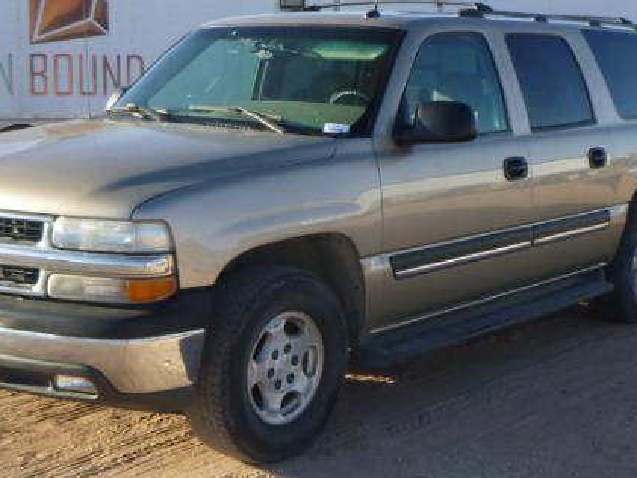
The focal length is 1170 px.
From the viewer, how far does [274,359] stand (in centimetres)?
492

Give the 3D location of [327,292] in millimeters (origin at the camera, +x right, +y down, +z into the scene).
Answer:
(42, 229, 5045)

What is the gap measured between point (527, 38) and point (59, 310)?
134 inches

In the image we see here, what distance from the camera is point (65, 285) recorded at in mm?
4579

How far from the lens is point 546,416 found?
569 centimetres

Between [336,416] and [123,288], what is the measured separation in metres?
1.59

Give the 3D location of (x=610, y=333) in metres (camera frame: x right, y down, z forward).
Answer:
(1.87, 0.60, 7.39)

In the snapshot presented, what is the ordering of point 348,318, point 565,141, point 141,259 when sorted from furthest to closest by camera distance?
point 565,141 → point 348,318 → point 141,259

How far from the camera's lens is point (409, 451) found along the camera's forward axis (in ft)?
17.2

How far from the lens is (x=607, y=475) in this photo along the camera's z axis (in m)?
4.95

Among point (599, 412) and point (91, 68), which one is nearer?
point (599, 412)

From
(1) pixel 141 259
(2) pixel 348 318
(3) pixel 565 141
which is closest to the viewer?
(1) pixel 141 259

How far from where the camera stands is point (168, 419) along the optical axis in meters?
5.65

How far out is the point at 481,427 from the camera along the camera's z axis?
5535mm

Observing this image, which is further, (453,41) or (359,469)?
(453,41)

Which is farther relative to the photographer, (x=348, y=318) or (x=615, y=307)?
(x=615, y=307)

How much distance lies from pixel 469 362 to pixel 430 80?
5.57 feet

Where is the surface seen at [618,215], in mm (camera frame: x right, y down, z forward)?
(1898, -148, 7290)

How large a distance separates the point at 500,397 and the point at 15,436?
7.77ft

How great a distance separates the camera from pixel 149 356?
4473mm

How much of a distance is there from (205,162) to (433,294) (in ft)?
5.00

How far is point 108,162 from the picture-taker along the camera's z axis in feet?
16.1

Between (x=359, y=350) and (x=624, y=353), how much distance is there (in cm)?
219
